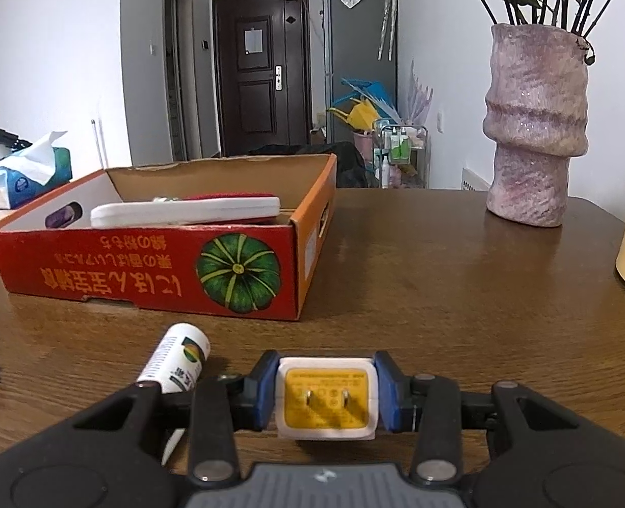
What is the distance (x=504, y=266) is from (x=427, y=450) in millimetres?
303

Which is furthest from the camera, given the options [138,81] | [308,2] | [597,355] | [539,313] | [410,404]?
[308,2]

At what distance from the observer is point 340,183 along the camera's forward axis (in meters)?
1.487

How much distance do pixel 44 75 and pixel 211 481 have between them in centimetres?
333.9

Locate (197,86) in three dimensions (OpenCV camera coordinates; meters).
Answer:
(-1.267, -1.831, 3.727)

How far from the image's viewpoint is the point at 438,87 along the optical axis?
5.394 feet

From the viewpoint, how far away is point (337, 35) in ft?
8.397

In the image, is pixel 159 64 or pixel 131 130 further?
pixel 159 64

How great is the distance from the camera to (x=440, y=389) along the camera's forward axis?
8.7 cm

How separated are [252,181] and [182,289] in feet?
0.732

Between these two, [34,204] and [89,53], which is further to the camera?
[89,53]

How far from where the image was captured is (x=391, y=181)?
1.947m

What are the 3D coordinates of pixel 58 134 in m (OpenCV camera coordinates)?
(-0.355, -0.170, 0.424)

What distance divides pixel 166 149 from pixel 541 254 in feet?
11.156

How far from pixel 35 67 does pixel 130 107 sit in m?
1.006

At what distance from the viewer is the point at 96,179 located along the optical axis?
45.5 centimetres

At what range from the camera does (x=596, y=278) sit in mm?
288

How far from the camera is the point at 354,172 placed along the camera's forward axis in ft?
4.877

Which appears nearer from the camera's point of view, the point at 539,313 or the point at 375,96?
the point at 539,313

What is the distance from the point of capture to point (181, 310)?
26.9cm

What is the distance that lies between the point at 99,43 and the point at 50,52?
0.494m

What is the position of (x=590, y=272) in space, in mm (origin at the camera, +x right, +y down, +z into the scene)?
(273, 15, 300)

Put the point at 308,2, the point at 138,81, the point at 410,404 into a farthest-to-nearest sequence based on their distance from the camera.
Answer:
the point at 308,2 > the point at 138,81 > the point at 410,404
